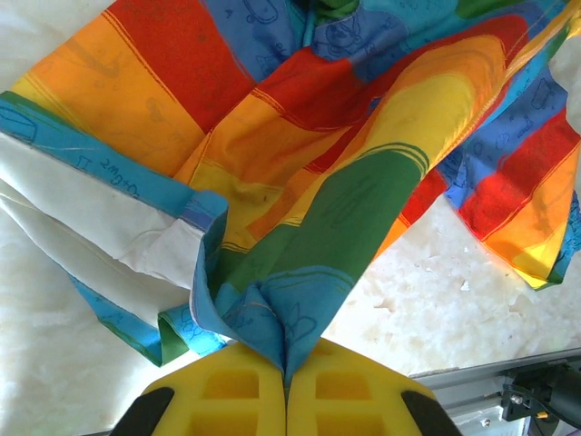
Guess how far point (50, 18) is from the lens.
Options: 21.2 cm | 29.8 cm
21.2 cm
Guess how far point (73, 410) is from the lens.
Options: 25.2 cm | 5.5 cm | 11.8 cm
25.2 cm
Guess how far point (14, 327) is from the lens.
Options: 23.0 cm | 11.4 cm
23.0 cm
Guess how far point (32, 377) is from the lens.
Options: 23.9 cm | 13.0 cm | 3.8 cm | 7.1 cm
23.9 cm
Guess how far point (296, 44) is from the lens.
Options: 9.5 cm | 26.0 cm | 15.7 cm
26.0 cm
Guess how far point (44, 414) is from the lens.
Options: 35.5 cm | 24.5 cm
24.5 cm
